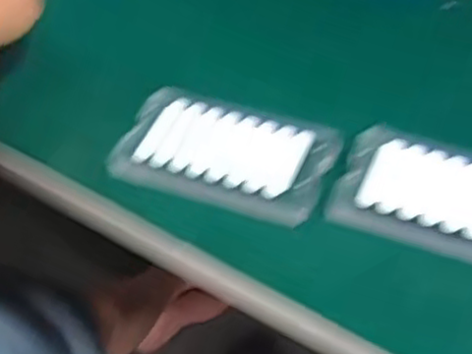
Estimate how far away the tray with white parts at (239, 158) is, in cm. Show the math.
Edge pixels: (117, 142), (320, 196)
Actual size ≈ 12.8 cm
Size in the image = √((320 - 117)² + (196 - 142)²) = 210 px
Focal length ≈ 710 px
Distance from the camera = focal length × actual size / size in the image = 710 × 12.8 / 210 = 43.3 cm
